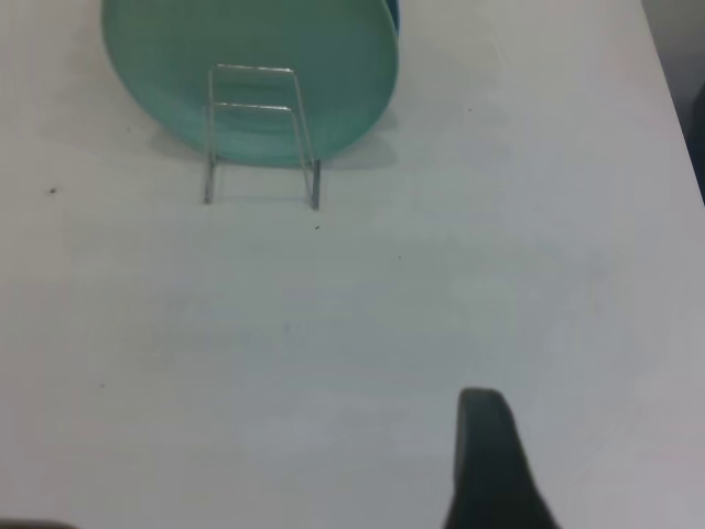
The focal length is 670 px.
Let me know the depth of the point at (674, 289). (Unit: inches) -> Around 19.6in.
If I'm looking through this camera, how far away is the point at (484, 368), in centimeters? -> Maybe 46.0cm.
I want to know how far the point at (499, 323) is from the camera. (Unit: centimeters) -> About 47.8cm.
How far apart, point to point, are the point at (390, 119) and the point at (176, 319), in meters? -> It's about 0.252m.
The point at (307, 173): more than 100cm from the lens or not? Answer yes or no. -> No.
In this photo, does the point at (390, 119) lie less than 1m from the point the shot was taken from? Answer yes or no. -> Yes.
